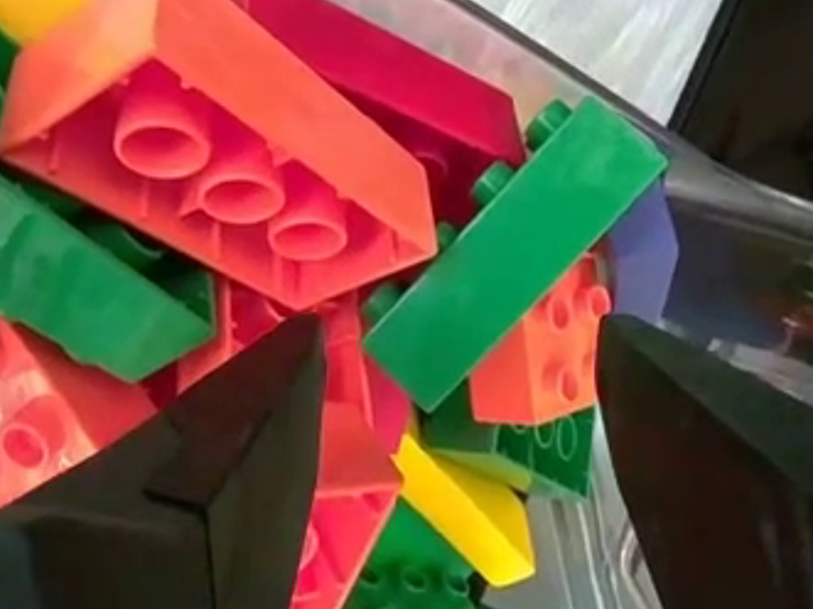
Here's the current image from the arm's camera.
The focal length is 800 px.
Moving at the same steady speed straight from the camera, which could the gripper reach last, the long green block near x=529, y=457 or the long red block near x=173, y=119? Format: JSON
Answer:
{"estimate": "the long green block"}
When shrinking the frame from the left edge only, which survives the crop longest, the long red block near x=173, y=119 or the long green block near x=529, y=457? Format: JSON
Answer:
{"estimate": "the long green block"}
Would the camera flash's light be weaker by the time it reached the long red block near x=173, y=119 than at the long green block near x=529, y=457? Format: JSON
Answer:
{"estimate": "no"}
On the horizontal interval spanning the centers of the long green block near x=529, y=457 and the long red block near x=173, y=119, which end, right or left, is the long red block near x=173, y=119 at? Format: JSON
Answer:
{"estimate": "left"}
